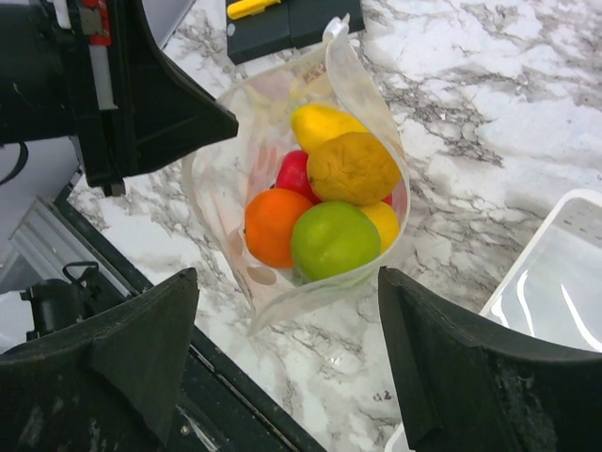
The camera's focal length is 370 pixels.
The distance between the lens and the food at pixel (273, 214) is 318 millimetres.
The distance from the fingertips to the white tray at pixel (548, 297) is 342 millimetres.
